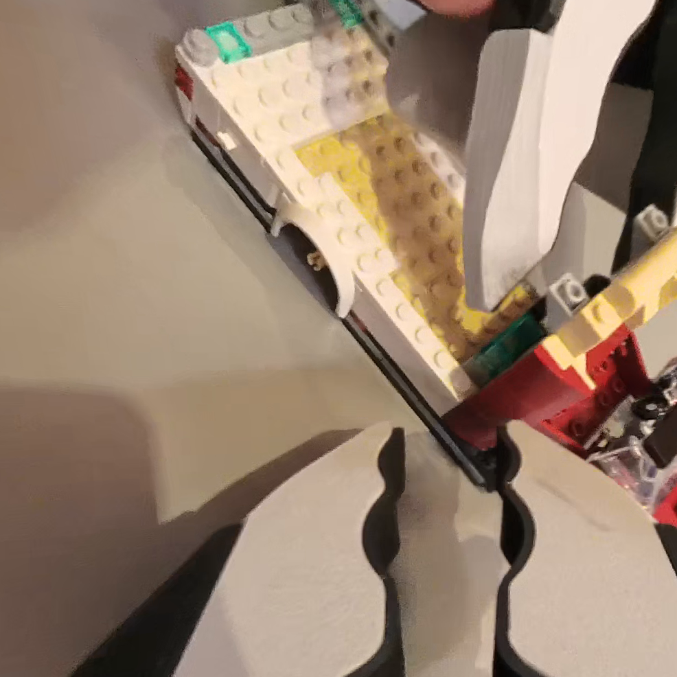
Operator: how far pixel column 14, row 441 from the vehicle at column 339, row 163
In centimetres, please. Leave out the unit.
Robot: 11
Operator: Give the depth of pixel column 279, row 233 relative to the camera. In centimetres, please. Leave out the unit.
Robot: 18
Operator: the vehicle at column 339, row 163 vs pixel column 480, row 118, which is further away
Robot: vehicle at column 339, row 163
